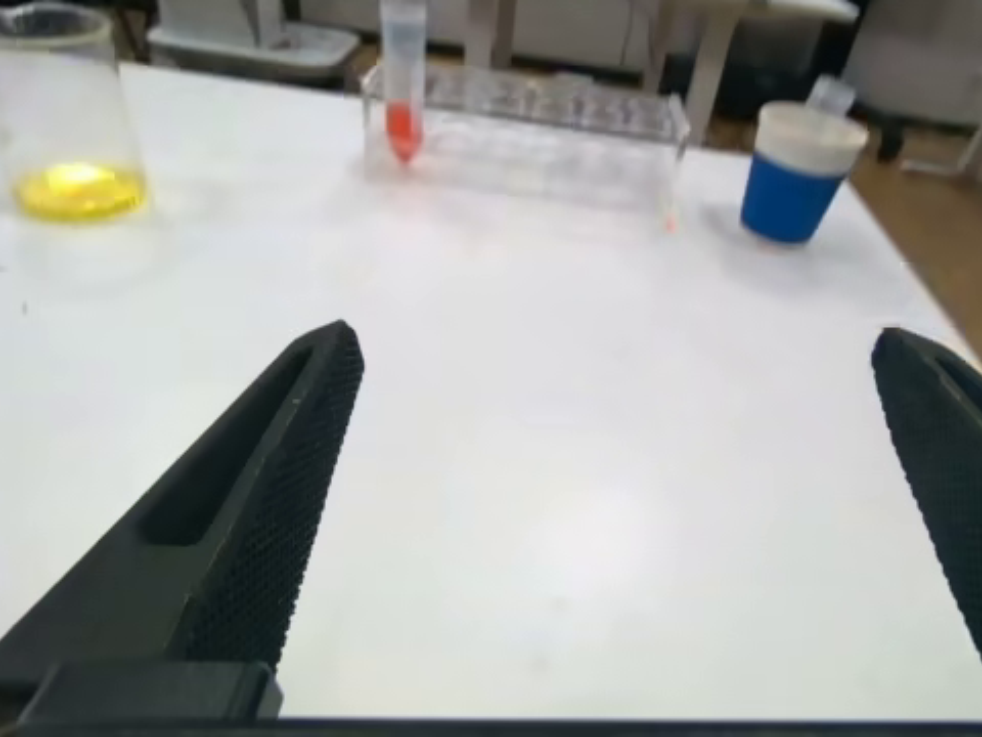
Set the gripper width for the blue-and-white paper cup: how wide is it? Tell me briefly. Somewhere near 0.064 meters.
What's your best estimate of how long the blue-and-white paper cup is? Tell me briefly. About 0.098 meters, I think.
